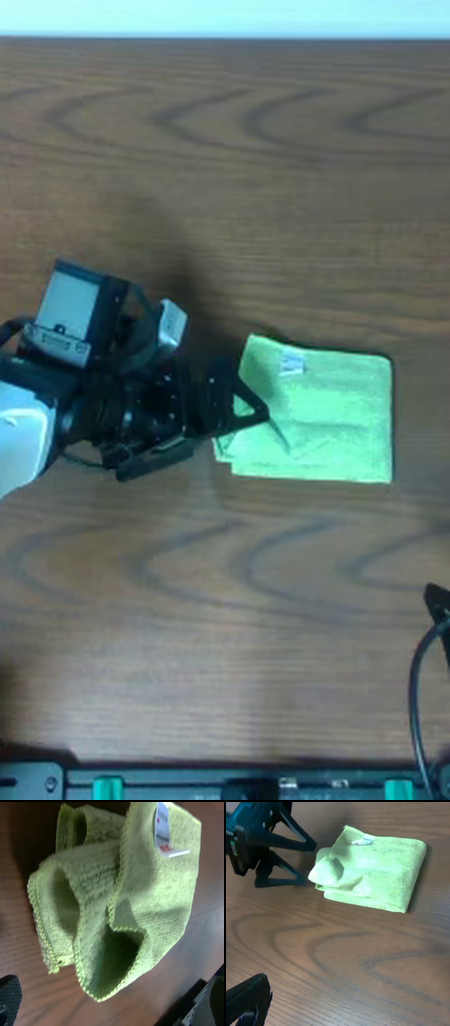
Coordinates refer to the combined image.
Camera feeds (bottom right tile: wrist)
alignment offset from the gripper axis to the cloth at (x=374, y=861): 0.6 inches right; 0.7 inches up
forward reach from the jaw tips to the cloth at (x=374, y=861): 8.6 inches
